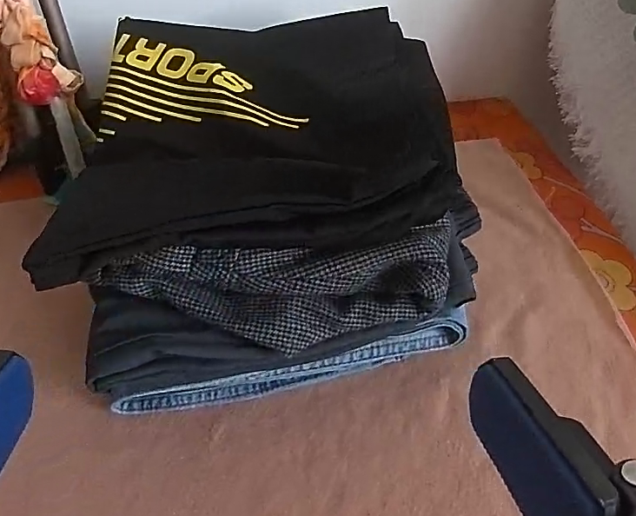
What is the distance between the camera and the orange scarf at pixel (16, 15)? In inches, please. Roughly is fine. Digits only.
13
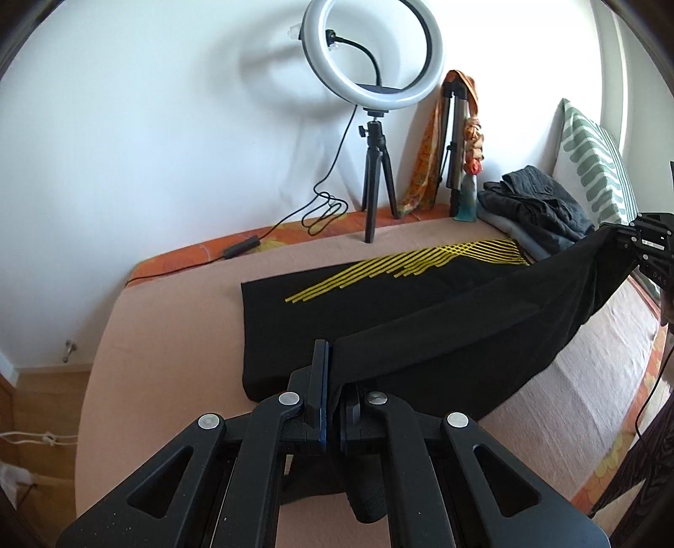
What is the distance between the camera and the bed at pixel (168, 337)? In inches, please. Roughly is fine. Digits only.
11
